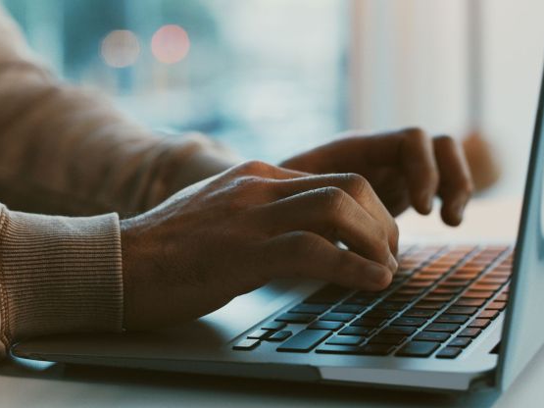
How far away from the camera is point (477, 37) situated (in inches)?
105

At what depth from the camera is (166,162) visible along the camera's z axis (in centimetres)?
86

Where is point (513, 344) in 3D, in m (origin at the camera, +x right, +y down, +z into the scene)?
(0.12, 0.07, 0.43)

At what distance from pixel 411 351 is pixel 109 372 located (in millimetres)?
174

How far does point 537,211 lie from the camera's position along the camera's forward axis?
0.43m

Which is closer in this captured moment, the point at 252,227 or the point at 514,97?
the point at 252,227

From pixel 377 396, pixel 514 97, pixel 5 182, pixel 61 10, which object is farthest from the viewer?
pixel 61 10

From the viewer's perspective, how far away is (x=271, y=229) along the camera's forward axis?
523 mm

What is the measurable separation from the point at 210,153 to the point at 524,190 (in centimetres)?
47

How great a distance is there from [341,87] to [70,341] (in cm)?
393

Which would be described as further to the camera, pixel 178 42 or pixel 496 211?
pixel 178 42

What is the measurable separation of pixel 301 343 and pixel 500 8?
2.27 metres

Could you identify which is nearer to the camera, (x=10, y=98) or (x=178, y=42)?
(x=10, y=98)

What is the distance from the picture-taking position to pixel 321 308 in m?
0.58

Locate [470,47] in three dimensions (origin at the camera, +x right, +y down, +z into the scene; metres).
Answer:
(0.61, -0.48, 2.70)

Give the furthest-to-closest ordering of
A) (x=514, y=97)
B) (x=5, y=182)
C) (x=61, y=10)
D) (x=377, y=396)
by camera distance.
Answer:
1. (x=61, y=10)
2. (x=514, y=97)
3. (x=5, y=182)
4. (x=377, y=396)

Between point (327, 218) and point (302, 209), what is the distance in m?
0.02

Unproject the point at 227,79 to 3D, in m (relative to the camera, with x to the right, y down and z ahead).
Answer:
(-0.24, -0.67, 4.81)

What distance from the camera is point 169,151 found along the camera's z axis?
0.87m

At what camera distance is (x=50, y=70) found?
1.10 m

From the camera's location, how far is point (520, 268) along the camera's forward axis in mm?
423

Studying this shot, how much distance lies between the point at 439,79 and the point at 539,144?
7.89 feet

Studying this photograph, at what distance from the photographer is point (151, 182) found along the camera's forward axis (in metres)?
0.87
